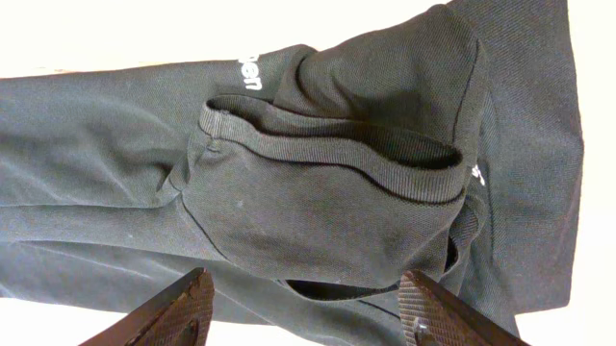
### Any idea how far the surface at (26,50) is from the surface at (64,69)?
0.028 metres

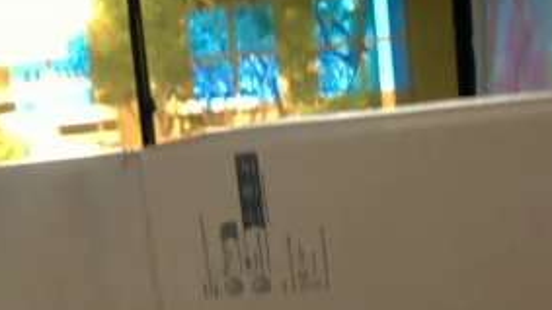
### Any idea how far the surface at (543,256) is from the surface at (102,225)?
0.362 metres

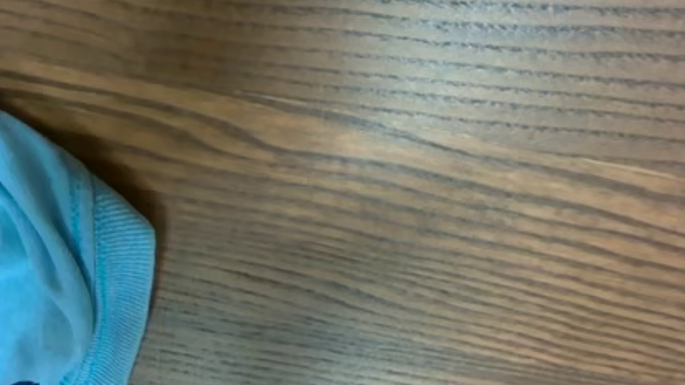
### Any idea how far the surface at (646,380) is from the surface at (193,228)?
0.169 metres

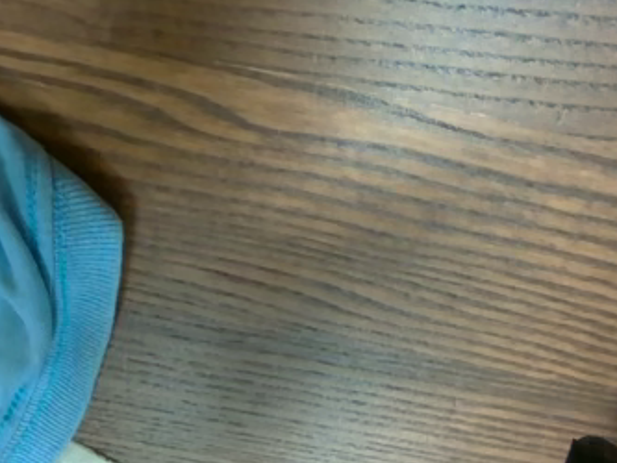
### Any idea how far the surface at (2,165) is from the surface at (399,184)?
0.104 metres

